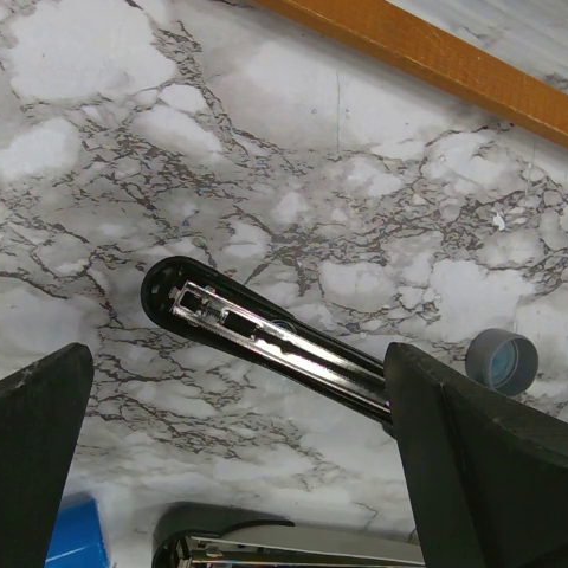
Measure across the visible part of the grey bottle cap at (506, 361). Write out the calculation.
Real span ≈ 3.7 cm
Edge pixels: (469, 345), (535, 375)
Apparent span = √((535 - 469)² + (375 - 345)²) = 72 px
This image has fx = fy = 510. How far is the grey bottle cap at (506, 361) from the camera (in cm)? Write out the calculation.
Depth = focal length × real span / apparent span = 510 × 3.7 / 72 = 26.2 cm
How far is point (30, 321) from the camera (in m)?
0.194
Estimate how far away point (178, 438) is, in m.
0.219
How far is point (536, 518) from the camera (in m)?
0.072
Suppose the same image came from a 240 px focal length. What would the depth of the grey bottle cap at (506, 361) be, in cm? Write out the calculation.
Depth = focal length × real span / apparent span = 240 × 3.7 / 72 = 12.3 cm
